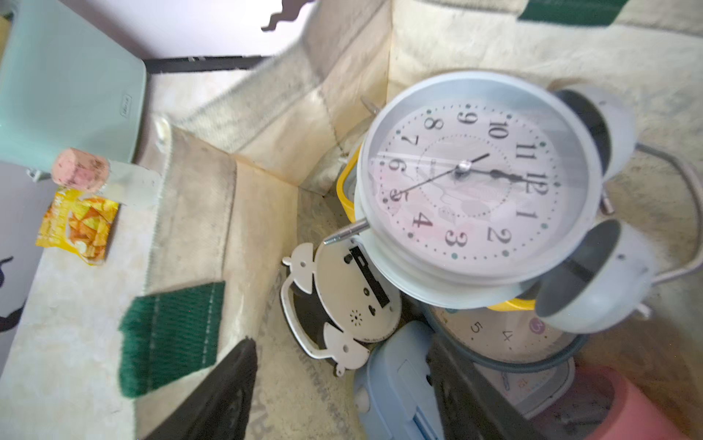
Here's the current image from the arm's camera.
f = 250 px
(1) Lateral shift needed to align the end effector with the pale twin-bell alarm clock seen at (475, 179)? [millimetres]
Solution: 62 millimetres right.
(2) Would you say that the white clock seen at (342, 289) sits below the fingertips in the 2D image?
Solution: No.
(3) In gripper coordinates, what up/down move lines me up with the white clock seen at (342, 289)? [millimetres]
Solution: 46 millimetres down.
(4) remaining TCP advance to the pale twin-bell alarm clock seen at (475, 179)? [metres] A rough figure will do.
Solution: 0.05 metres.
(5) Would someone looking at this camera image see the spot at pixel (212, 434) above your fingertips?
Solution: No.
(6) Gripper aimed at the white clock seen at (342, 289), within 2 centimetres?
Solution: No.
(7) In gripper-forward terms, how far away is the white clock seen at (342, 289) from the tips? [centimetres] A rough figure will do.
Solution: 8 centimetres.
